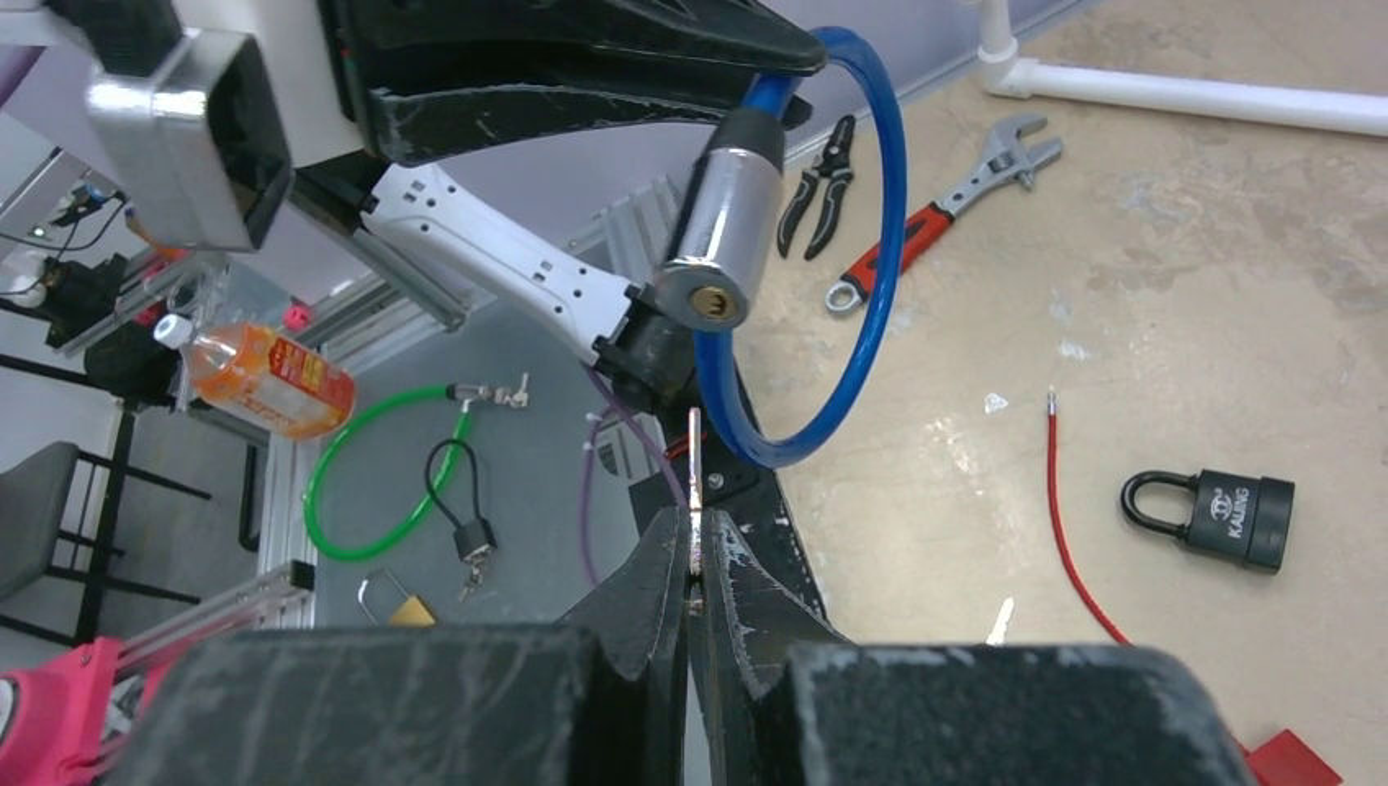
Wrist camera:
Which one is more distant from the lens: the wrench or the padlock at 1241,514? It's the wrench.
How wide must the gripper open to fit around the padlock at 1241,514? Looks like 0.050 m.
